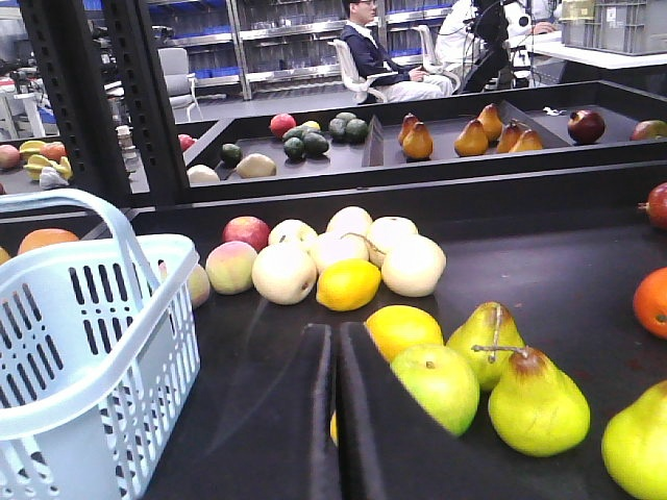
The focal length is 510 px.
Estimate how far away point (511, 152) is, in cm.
106.1
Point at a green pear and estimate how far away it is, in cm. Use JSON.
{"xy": [636, 434], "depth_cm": 36.7}
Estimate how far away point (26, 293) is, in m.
0.538
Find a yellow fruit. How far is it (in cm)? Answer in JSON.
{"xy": [348, 283], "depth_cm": 63.7}
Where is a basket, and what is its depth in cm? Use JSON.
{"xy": [130, 349], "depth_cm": 37.1}
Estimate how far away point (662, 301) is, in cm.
51.6
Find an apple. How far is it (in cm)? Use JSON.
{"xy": [439, 377], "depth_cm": 42.7}
